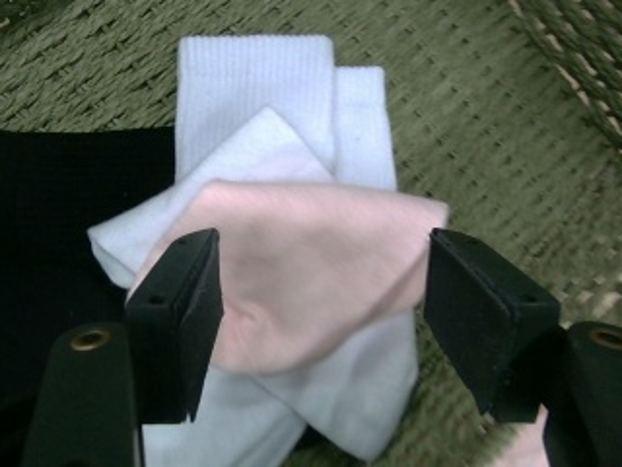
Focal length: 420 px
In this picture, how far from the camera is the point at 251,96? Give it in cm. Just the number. 18.5
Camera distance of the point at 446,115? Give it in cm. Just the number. 22.9
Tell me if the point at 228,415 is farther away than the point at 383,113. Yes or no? No
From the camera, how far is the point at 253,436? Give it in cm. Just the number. 16.1
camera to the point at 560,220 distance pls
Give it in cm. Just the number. 23.9
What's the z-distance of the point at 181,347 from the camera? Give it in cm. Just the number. 6.9
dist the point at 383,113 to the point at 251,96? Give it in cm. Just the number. 6.7
